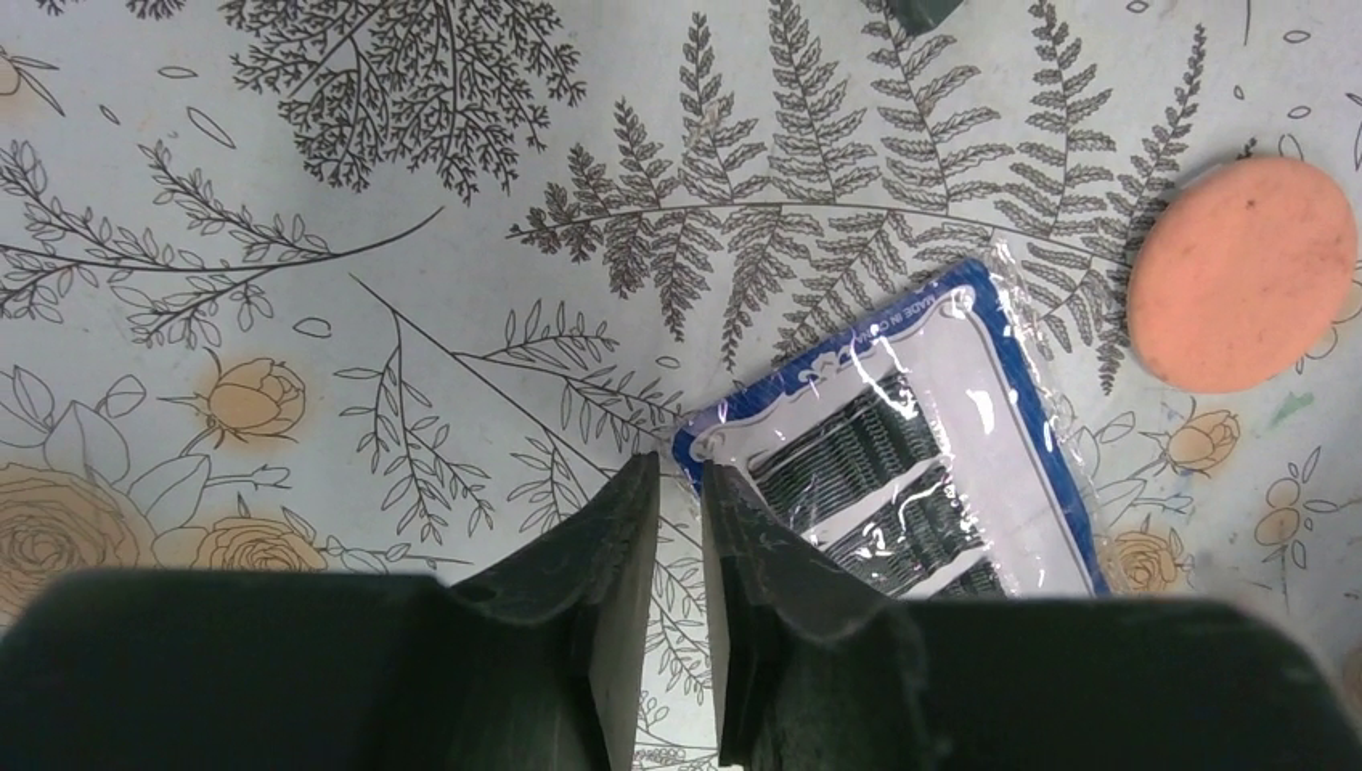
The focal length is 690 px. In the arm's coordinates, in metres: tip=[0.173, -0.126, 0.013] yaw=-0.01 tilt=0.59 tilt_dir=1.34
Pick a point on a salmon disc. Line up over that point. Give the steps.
Salmon disc: pixel (1240, 273)
Going straight down, the gripper lands at: (671, 471)
Offset right in the picture: about 0.126 m
Offset up in the picture: about 0.042 m
Picture right, in the arm's axes = (cos(yaw), sin(yaw)) = (cos(-0.01), sin(-0.01)) = (1.000, -0.010)
Picture up, in the arm's axes = (-sin(yaw), cos(yaw)) = (0.010, 1.000)
Move = offset right * picture right + offset up * picture up = 0.126 * (1.000, -0.010) + 0.042 * (0.010, 1.000) = (0.126, 0.041) m
Goal = tip + move = (0.173, -0.126) + (0.126, 0.041) = (0.299, -0.085) m
Length of the move = sqrt(0.126^2 + 0.041^2) = 0.133 m
Lined up before the move (within 0.02 m)? 0.133 >= 0.02, so no
